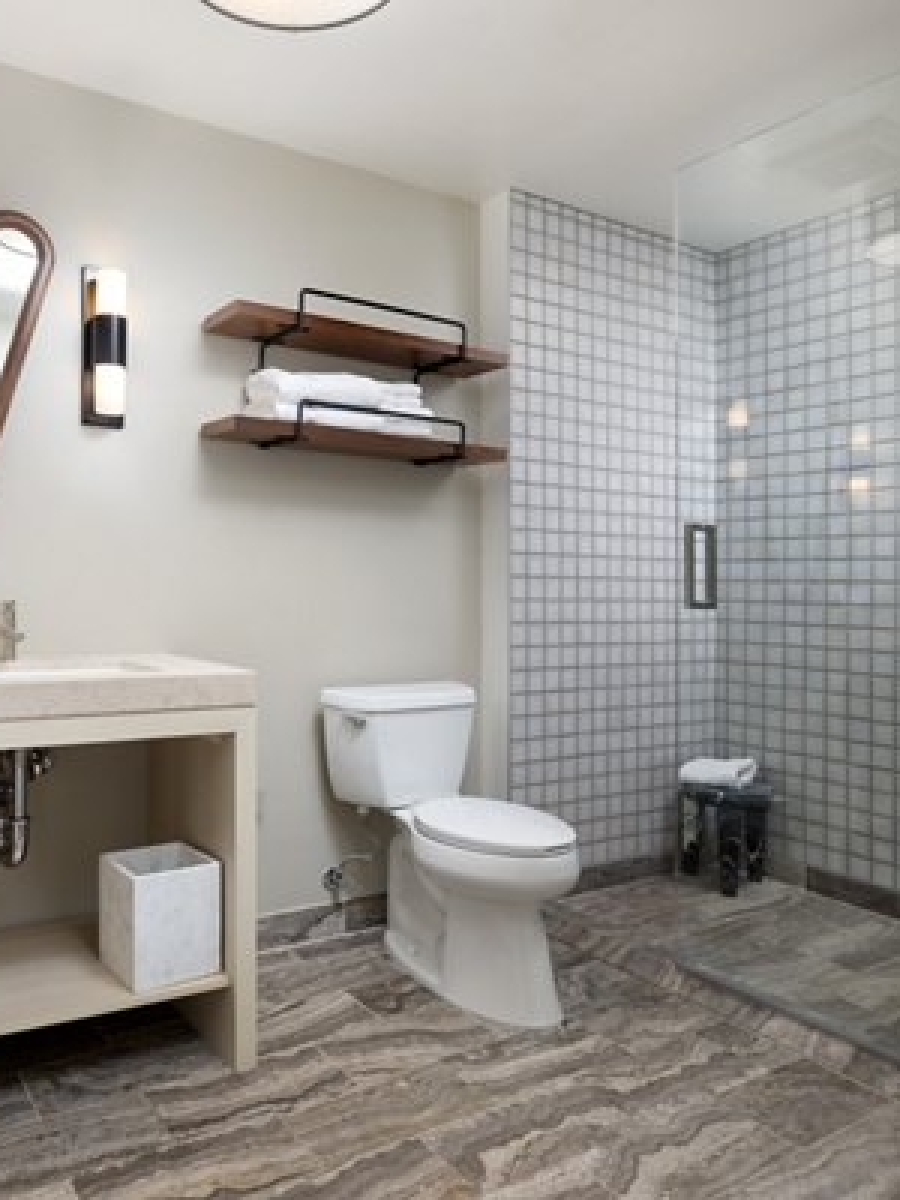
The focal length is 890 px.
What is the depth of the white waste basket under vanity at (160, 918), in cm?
191.1
